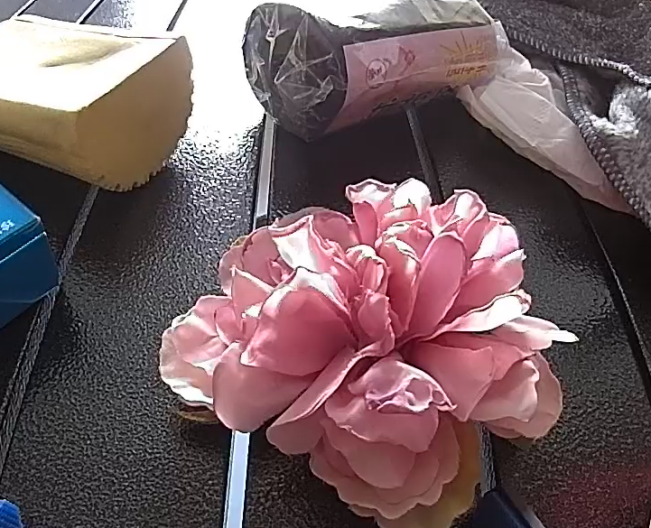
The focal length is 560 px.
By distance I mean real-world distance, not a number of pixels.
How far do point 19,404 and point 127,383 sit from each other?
3.0 centimetres

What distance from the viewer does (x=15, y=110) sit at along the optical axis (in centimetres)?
15.2

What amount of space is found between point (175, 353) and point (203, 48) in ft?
0.655

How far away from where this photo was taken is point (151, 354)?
0.448ft

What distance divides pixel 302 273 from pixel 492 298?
0.041 metres

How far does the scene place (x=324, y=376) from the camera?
10.4 cm

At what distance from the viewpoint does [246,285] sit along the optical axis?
12.0 cm

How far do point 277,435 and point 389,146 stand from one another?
139mm

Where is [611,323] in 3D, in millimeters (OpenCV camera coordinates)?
(92, 16, 161)

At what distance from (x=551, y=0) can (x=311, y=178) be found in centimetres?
16.5

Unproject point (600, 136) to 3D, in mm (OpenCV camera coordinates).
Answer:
(102, -50, 184)

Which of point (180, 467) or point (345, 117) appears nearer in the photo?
point (180, 467)

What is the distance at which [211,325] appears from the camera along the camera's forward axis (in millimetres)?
122

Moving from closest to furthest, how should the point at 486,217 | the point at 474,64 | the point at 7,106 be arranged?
the point at 486,217 < the point at 7,106 < the point at 474,64

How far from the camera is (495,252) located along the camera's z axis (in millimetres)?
119

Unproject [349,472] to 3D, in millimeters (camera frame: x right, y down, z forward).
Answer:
(5, 39, 100)

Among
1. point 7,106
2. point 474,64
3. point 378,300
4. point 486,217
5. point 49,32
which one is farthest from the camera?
point 474,64

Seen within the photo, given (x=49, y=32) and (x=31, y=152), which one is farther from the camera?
(x=49, y=32)

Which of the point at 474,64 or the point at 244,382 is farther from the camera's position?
the point at 474,64

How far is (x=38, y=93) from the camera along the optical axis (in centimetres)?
15.6

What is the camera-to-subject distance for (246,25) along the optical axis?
0.189 meters

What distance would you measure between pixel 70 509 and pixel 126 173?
0.105 m

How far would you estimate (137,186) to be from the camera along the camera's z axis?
17.8cm
